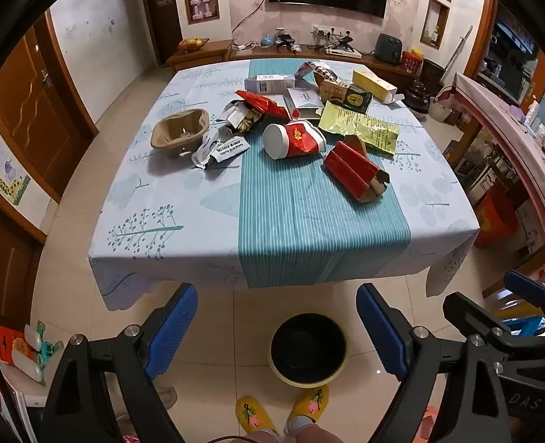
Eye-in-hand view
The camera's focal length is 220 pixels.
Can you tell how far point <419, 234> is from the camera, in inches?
9.9

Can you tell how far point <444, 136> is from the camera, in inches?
56.8

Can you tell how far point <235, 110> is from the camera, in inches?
12.7

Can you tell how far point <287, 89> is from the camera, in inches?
15.7

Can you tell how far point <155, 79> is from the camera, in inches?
81.4

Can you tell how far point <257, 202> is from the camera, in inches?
10.9

